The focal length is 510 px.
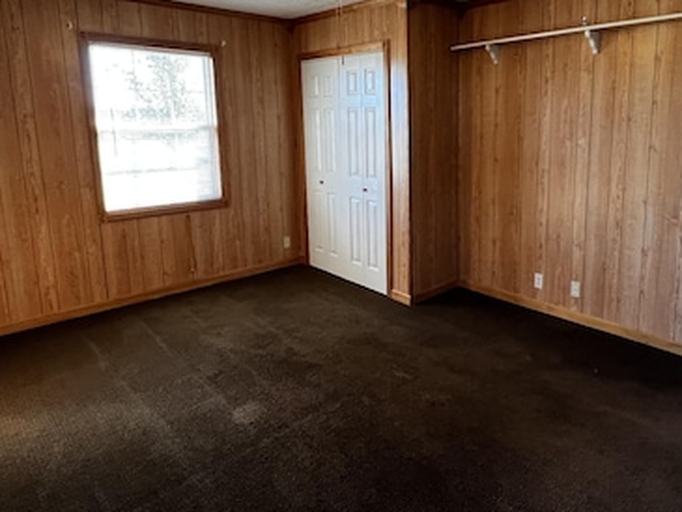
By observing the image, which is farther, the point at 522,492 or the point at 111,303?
the point at 111,303

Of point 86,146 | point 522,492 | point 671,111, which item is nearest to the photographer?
point 522,492

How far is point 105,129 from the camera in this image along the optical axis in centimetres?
417

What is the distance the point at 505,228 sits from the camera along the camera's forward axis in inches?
154

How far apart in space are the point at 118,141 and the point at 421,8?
2.55m

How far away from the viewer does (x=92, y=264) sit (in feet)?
14.2

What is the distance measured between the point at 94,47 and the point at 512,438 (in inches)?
153

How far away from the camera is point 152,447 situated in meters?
2.69

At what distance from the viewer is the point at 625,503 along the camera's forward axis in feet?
6.41

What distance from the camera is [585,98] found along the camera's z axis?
3.11 m

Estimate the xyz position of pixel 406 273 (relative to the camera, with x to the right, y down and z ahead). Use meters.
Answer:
(0.55, 0.13, 4.10)

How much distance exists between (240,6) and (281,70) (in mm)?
731

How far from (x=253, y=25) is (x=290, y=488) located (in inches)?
151

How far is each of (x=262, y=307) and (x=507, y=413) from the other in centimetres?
226

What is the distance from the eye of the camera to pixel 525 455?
7.54 feet

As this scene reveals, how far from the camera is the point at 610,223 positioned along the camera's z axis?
316 cm

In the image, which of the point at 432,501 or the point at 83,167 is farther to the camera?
the point at 83,167

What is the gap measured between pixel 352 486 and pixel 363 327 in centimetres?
158

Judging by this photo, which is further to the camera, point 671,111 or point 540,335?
point 540,335

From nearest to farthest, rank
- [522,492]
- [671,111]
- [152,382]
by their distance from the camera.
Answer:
[522,492], [671,111], [152,382]

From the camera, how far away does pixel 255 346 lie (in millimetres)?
3621

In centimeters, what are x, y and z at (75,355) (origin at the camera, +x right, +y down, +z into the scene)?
(-162, 60, 370)

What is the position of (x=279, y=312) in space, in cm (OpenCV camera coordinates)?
(-43, 42, 415)
